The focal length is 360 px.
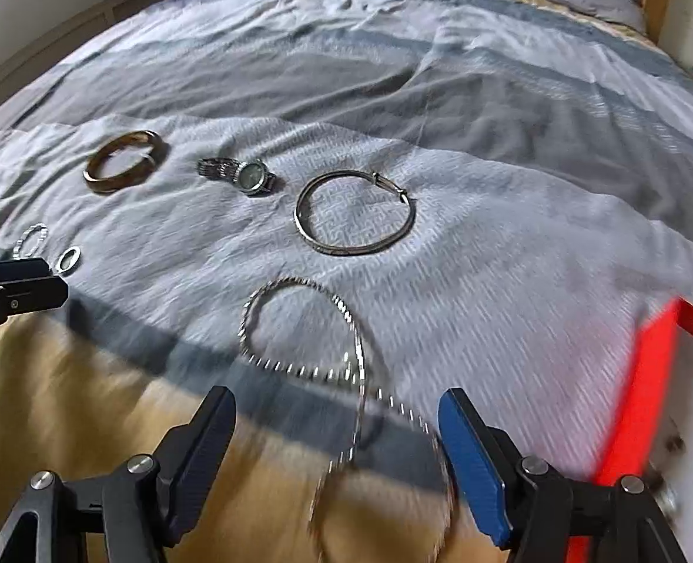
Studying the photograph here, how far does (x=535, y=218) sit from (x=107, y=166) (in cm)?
32.5

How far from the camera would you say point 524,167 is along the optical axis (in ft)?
0.722

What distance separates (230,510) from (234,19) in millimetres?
679

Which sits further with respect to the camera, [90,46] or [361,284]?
[90,46]

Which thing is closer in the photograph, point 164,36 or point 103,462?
point 103,462

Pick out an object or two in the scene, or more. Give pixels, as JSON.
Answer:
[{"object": "chain necklace", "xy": [359, 368]}, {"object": "red box", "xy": [652, 416]}]

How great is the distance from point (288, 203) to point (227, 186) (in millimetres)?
47

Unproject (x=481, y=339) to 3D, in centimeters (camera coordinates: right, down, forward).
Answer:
(6.1, 2.6, 15.5)

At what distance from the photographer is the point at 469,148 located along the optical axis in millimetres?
234

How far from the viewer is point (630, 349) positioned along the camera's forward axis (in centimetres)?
14.2

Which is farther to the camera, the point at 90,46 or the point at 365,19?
the point at 90,46

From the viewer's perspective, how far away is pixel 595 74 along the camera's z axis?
35.5cm

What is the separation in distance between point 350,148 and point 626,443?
0.235 m

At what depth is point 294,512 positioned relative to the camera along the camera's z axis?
0.118m

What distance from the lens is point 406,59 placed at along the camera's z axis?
1.109ft

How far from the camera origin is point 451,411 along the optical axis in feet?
0.344

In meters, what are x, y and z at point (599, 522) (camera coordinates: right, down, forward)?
(0.061, 0.056, 0.055)

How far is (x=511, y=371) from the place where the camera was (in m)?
0.145
